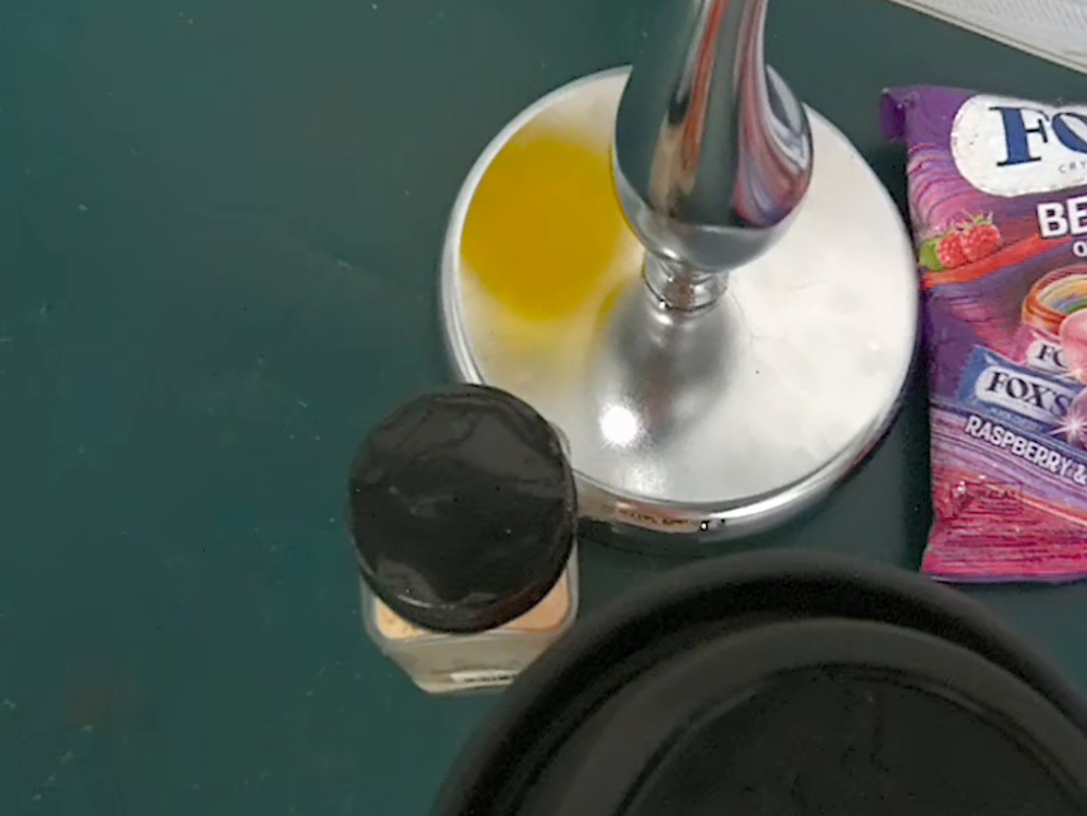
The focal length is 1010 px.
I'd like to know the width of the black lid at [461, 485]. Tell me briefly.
Best guess: 1.7 inches.
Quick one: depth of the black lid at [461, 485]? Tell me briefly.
Around 7.5 inches.
